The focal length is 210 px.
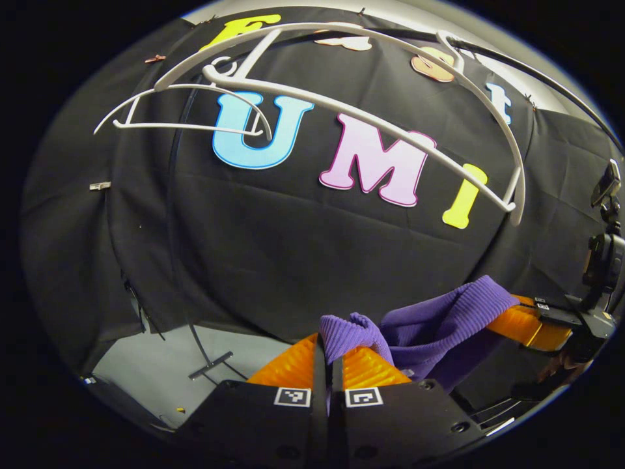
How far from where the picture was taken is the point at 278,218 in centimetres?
64.3

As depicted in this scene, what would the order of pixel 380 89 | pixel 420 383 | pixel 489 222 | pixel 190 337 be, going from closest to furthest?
1. pixel 420 383
2. pixel 380 89
3. pixel 489 222
4. pixel 190 337

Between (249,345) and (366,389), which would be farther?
(249,345)

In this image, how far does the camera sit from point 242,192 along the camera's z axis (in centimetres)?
61.4

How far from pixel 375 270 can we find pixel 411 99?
69.4 cm

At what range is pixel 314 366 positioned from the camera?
0.300 feet

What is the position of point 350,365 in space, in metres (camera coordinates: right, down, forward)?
(0.020, 0.082, 0.093)

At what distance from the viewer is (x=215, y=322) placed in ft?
2.856

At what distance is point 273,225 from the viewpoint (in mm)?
652

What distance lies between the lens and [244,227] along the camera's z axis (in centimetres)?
66.1

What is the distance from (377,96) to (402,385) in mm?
729

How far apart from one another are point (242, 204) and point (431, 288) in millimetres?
794

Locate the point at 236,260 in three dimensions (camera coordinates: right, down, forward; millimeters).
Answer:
(-277, 103, 711)

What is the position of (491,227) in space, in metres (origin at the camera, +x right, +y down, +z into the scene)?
(0.722, -0.038, 0.612)

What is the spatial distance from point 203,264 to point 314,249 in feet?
1.459

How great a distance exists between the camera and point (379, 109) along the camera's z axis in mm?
511

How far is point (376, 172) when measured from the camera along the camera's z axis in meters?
0.591

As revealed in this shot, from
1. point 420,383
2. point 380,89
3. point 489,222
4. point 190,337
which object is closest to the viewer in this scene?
point 420,383

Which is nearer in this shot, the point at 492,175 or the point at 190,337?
the point at 492,175

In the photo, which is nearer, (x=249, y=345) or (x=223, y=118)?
(x=223, y=118)

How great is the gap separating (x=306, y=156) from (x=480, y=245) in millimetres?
765

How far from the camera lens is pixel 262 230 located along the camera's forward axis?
2.172 feet

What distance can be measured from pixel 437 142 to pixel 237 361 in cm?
127.7
